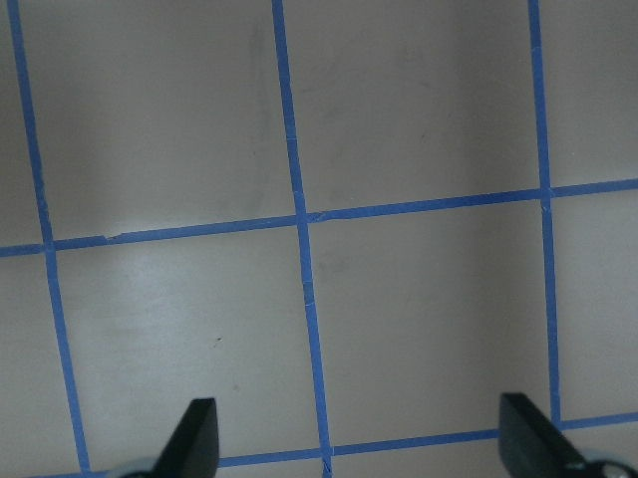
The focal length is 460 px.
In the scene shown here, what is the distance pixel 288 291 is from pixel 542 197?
262mm

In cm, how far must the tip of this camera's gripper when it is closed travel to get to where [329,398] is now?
32.3

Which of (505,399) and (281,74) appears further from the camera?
(281,74)

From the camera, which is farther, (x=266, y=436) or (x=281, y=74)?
(x=266, y=436)

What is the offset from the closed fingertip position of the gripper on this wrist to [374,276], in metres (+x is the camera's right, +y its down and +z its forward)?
(0.040, -0.021, 0.293)

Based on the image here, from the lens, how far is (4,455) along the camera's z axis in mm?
468

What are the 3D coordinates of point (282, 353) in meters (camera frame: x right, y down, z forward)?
(-0.038, 0.113, 0.460)

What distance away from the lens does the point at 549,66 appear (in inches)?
17.11

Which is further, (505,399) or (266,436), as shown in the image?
(266,436)

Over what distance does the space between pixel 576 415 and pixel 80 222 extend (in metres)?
0.53

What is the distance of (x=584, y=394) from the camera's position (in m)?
0.47

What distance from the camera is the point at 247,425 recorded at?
0.47m

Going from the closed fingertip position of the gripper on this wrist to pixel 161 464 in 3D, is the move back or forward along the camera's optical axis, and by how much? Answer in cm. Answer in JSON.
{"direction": "back", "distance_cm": 5.0}

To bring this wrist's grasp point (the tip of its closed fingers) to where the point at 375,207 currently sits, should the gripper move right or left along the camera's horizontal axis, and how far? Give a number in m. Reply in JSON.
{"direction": "right", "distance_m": 0.040}

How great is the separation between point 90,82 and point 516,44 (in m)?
0.40

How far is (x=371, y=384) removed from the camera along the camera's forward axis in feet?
1.52

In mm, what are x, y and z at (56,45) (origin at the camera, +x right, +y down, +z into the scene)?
(-245, -180, 427)

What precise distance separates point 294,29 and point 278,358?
31.4 centimetres

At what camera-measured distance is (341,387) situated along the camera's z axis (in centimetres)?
46.5

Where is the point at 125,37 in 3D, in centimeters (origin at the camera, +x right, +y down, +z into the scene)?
(-18.1, -18.7, 42.7)

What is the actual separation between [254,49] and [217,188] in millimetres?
134

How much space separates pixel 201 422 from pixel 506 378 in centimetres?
41.3

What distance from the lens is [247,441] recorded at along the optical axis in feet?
1.54

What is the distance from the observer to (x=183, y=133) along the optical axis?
0.44 m

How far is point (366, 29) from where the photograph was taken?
0.43 metres
